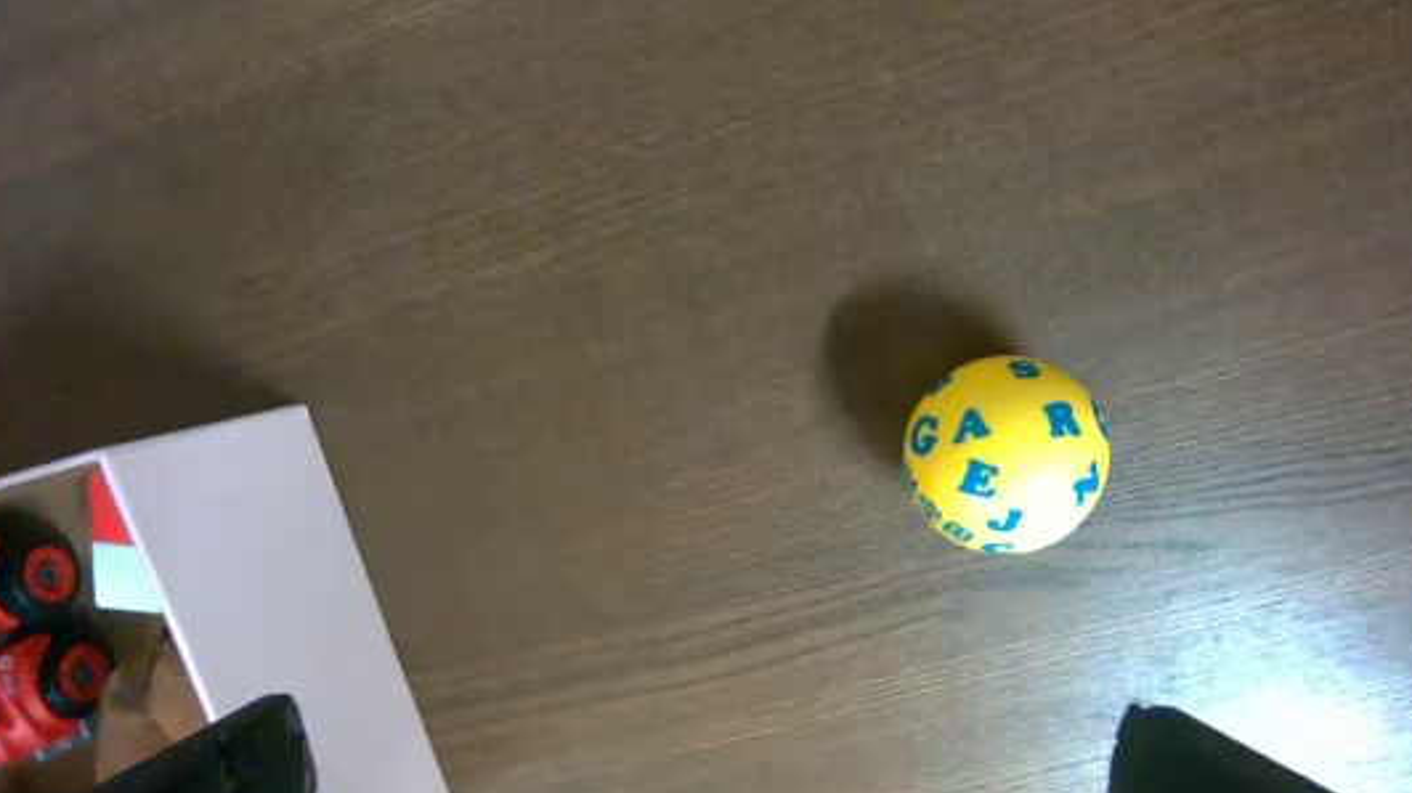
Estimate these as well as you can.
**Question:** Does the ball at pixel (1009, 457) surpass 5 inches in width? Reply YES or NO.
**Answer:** NO

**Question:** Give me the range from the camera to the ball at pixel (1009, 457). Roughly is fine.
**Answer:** About 26 centimeters

